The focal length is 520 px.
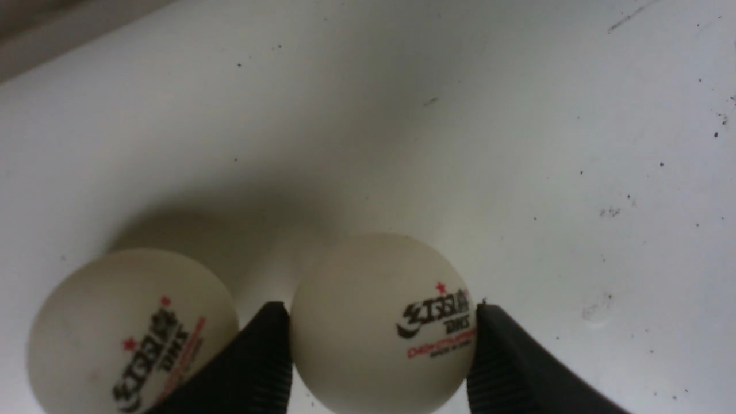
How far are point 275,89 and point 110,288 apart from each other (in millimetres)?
71

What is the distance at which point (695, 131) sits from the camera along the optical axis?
0.171 metres

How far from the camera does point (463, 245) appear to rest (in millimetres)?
150

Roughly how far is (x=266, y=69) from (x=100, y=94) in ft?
0.136

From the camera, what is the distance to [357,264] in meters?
0.105

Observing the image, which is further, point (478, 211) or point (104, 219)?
point (478, 211)

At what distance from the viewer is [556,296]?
15.7cm

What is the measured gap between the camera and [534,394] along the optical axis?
0.259 feet

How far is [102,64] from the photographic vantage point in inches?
5.13

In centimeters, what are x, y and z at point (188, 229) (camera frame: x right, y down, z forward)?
(-4.6, 0.4, 13.2)

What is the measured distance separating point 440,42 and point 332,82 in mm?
35

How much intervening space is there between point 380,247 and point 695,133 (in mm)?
126

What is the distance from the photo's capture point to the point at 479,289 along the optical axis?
151 millimetres

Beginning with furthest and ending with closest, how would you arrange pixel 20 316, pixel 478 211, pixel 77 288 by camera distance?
pixel 478 211
pixel 20 316
pixel 77 288

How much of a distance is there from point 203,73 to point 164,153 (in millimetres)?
23

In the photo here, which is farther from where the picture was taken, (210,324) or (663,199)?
(663,199)

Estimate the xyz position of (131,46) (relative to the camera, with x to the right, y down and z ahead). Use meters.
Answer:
(-0.060, -0.042, 0.132)

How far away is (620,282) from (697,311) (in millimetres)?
31

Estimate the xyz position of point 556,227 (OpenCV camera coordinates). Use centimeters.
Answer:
(5.6, 0.4, 15.8)

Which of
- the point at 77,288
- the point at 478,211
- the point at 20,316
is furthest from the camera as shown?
the point at 478,211

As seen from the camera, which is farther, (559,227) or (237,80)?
(559,227)

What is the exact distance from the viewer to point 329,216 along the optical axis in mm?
141

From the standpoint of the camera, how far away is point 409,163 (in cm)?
14.7
